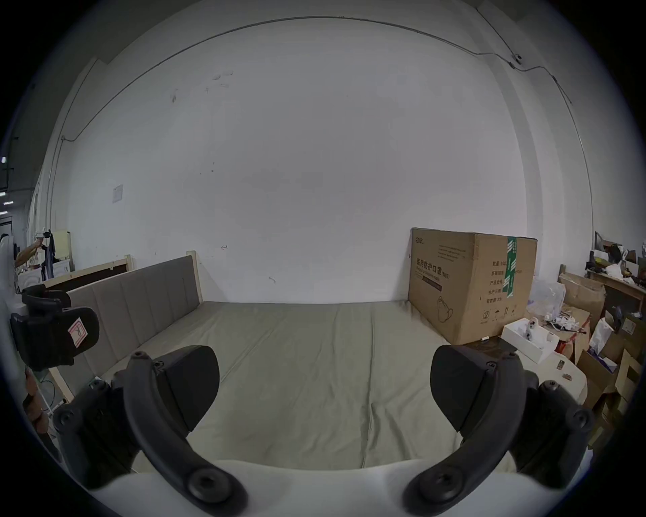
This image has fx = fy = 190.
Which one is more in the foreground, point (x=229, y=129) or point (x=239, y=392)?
Point (x=239, y=392).
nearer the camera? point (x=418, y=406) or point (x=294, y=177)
Point (x=418, y=406).
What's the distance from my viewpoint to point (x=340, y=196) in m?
1.124 m.
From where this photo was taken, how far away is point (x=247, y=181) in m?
1.106 m.
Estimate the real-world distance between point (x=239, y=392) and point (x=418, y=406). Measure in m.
0.543 m.
